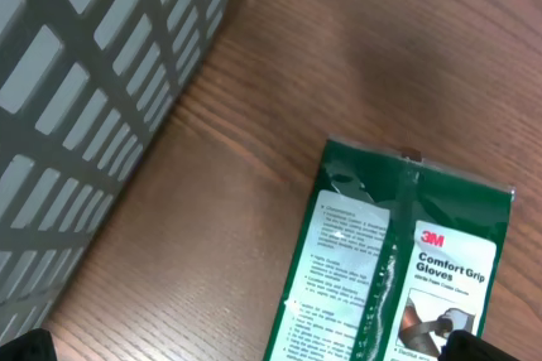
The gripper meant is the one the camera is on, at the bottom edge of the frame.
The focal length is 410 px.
find the forward offset of the green glove pack from the fingertips along the gripper's axis Answer: about 0.167 metres
Distance between end-effector fingertips and the grey basket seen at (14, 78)? Answer: about 0.096 metres
does the gripper need to shift left to line up with the green glove pack
Reply YES or NO. Answer: NO
